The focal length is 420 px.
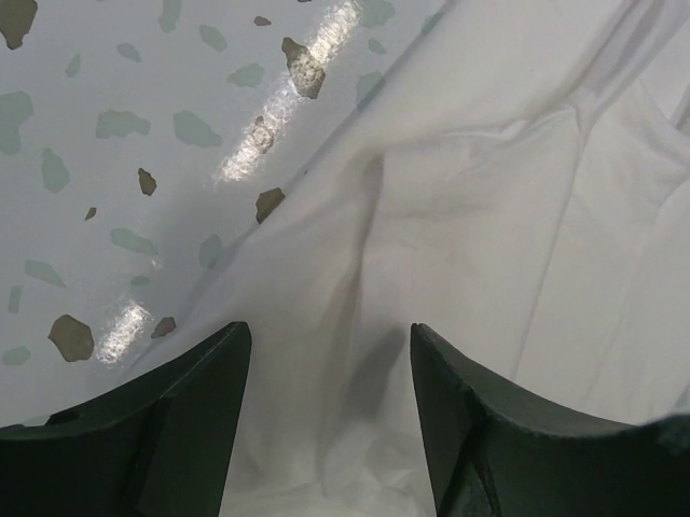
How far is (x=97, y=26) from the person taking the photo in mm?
150

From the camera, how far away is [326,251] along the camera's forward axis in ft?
0.593

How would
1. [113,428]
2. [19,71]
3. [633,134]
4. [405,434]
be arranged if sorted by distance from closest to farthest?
1. [113,428]
2. [19,71]
3. [405,434]
4. [633,134]

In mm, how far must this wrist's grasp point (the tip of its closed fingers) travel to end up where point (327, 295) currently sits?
36

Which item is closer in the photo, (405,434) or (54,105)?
(54,105)

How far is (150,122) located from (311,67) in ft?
0.219

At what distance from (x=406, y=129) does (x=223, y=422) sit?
13.7cm

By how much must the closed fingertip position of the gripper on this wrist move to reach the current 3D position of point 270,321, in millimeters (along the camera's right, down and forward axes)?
(-26, 1, 28)

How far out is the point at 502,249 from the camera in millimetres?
200

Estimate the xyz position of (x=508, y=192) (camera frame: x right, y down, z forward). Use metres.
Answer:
(0.074, -0.033, 0.197)

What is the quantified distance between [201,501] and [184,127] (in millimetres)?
129

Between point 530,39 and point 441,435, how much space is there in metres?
0.183

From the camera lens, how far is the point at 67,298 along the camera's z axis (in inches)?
6.25

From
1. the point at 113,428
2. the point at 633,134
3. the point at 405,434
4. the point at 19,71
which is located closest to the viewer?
the point at 113,428

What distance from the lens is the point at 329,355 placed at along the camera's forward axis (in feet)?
0.608

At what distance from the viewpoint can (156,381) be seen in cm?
9.0

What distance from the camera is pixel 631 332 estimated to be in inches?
9.13

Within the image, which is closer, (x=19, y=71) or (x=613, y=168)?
(x=19, y=71)

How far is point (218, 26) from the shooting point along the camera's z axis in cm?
16.0

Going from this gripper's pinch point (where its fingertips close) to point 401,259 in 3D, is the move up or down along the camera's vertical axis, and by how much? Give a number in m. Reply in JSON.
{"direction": "up", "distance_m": 0.026}

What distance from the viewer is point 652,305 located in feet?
0.766

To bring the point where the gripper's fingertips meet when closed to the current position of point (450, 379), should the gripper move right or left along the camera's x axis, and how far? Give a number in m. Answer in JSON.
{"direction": "right", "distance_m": 0.030}

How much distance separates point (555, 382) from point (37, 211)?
24.9cm

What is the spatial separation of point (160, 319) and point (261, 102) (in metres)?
0.096

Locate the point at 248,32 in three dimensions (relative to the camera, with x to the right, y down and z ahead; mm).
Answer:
(-41, -90, 163)

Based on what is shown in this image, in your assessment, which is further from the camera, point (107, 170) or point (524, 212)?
point (524, 212)

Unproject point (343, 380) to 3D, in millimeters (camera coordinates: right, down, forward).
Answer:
(-4, 53, 187)
